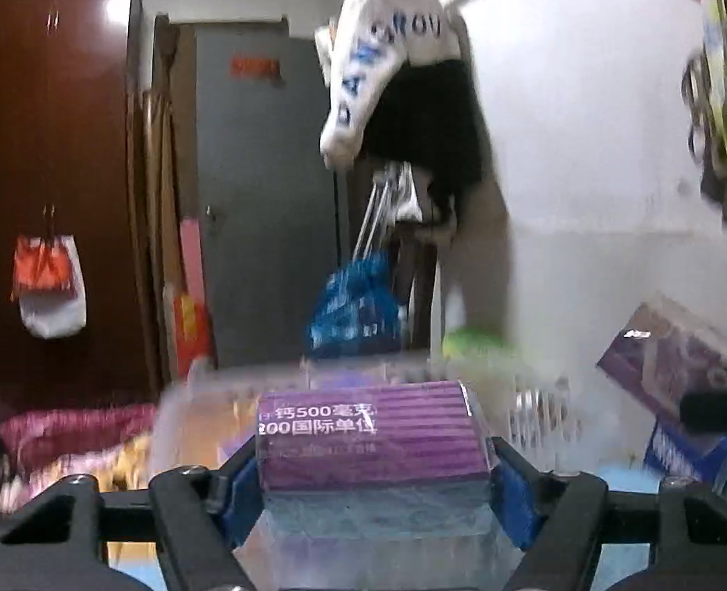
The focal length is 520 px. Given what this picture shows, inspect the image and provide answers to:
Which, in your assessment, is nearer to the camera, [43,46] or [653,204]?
[653,204]

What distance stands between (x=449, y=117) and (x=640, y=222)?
663 mm

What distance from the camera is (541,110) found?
116.9cm

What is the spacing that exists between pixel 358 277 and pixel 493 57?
2.910 ft

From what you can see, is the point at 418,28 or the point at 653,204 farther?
the point at 418,28

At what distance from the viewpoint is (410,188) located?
1.559 m

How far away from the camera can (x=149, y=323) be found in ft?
7.695

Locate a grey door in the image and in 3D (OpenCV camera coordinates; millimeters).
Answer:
(267, 185), at (-508, -586, 2674)

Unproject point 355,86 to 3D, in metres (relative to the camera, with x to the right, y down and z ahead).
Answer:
(-0.022, -0.523, 1.219)

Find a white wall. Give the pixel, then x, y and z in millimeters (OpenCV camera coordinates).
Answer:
(586, 185), at (493, -252, 1062)

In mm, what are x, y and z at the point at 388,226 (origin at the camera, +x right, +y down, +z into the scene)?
(91, -258, 1916)

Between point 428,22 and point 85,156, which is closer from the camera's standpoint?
point 428,22

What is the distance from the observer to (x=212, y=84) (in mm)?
2488

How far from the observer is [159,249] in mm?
2508

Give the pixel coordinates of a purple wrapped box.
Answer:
(371,434)

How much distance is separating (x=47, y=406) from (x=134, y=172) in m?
1.201

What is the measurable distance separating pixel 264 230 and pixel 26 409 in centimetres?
154.3

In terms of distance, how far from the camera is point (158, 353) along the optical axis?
95.34 inches

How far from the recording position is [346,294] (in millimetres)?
1796

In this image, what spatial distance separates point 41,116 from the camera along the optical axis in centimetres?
195.2
